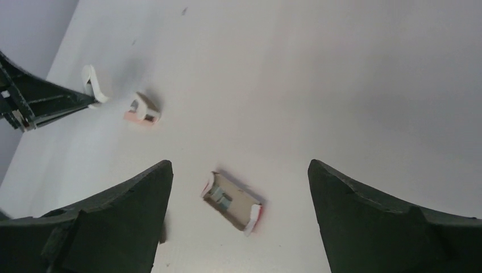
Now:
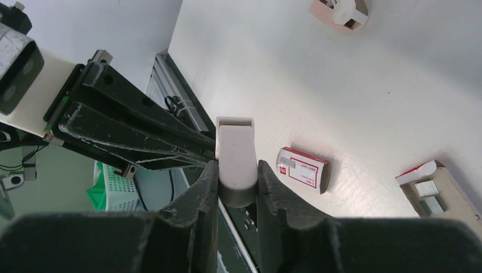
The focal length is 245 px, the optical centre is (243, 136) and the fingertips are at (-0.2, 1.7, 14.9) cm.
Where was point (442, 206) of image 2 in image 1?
[229, 199]
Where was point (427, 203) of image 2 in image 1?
[223, 203]
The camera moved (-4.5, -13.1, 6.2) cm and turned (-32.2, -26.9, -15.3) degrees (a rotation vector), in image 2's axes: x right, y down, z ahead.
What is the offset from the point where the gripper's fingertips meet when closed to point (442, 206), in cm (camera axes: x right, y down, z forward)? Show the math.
Same point in image 1: (229, 199)
Lens distortion: small
Without the rotation = (229, 199) rotated by (32.2, 26.9, 15.3) degrees = (355, 67)
Disparity in y = 67 - 206 = -139 px
Pixels from centre = 67 - 136 = -69 px
Depth = (focal length · move down - pixels from centre · move ahead) / disparity = (245 · (-13.1) - (-69) · 6.2) / (-139) = (-3209.5 - (-427.8)) / (-139) = -2781.7 / (-139) = 20.0 cm
Right of the camera ≈ 16.5 cm
Down from the camera ≈ 5.7 cm
From the fingertips = (right, down, depth) - fingertips = (16.5, 5.7, 20.0) - (-0.2, 1.7, 14.9) = (16.7, 4.0, 5.1) cm
Is that point where the fingertips would close? no
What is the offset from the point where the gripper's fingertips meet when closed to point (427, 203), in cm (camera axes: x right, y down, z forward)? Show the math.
Same point in image 1: (223, 203)
Lens distortion: small
Without the rotation = (223, 203) rotated by (32.2, 26.9, 15.3) degrees = (347, 69)
Disparity in y = 69 - 203 = -134 px
Pixels from centre = 69 - 136 = -67 px
Depth = (focal length · move down - pixels from centre · move ahead) / disparity = (245 · (-13.1) - (-67) · 6.2) / (-134) = (-3209.5 - (-415.4)) / (-134) = -2794.1 / (-134) = 20.9 cm
Right of the camera ≈ 15.9 cm
Down from the camera ≈ 5.8 cm
From the fingertips = (right, down, depth) - fingertips = (15.9, 5.8, 20.9) - (-0.2, 1.7, 14.9) = (16.1, 4.1, 6.0) cm
Is that point where the fingertips would close? no
